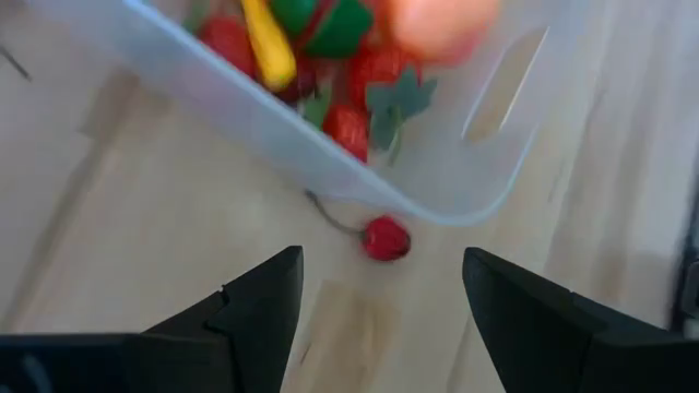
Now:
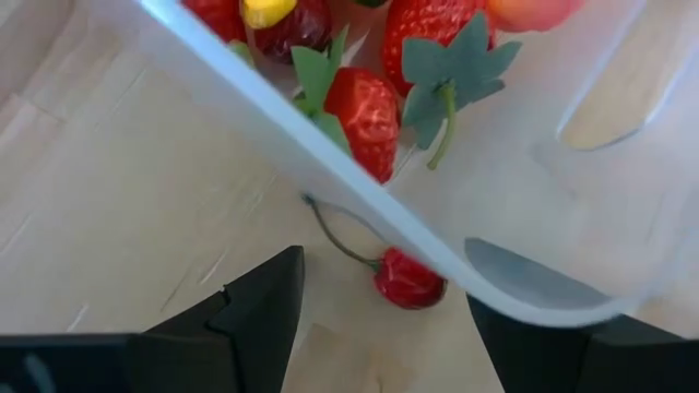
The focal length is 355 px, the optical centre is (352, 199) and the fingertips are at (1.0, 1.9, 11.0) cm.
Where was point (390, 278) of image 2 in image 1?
[372, 242]
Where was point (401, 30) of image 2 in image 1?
[362, 78]
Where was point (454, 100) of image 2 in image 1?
[401, 118]
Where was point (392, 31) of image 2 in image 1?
[356, 77]
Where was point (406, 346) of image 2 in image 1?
[391, 291]
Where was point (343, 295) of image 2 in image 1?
[341, 259]
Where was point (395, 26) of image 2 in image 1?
[358, 74]
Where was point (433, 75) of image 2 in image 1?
[385, 104]
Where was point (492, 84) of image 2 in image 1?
[422, 105]
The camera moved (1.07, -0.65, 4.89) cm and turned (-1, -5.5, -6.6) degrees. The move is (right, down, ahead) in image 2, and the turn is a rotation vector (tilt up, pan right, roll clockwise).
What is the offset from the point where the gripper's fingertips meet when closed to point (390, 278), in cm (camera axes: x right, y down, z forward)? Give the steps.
In image 1: (372, 242)
Lens distortion: small
With the camera's turn undone = (372, 242) rotated by (1, 5.5, 6.6) degrees = (402, 240)
Parallax in y = 240 − 278 = -38 px
Pixels from centre = 240 − 199 = 41 px
Depth = (focal length × move down − pixels from centre × move ahead) / parallax = (355 × (-0.65) − 41 × 4.89) / (-38) = (-230.75 − 200.49) / (-38) = -431.24 / (-38) = 11.3 cm
Right of the camera = (x − centre x) × depth / focal length = (390 − 352) × 11.3 / 355 = 1.2 cm
Down from the camera = (y − centre y) × depth / focal length = (278 − 199) × 11.3 / 355 = 2.5 cm
Offset = (right, down, depth) − fingertips = (1.2, 2.5, 11.3) − (1.0, 1.9, 11.0) = (0.2, 0.6, 0.3) cm
If I closed now, would that point be between the fingertips? yes
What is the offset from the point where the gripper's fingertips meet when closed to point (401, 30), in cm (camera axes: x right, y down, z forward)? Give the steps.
In image 1: (362, 78)
Lens distortion: small
With the camera's turn undone = (362, 78) rotated by (1, 5.5, 6.6) degrees = (411, 74)
Parallax in y = 74 − 30 = 44 px
Pixels from centre = 74 − 199 = -125 px
Depth = (focal length × move down − pixels from centre × move ahead) / parallax = (355 × (-0.65) − (-125) × 4.89) / 44 = (-230.75 − (-611.25)) / 44 = 380.5 / 44 = 8.6 cm
Right of the camera = (x − centre x) × depth / focal length = (401 − 352) × 8.6 / 355 = 1.2 cm
Down from the camera = (y − centre y) × depth / focal length = (30 − 199) × 8.6 / 355 = -4.1 cm
Offset = (right, down, depth) − fingertips = (1.2, -4.1, 8.6) − (1.0, 1.9, 11.0) = (0.2, -6.0, -2.4) cm
If I closed now, would that point be between the fingertips? no
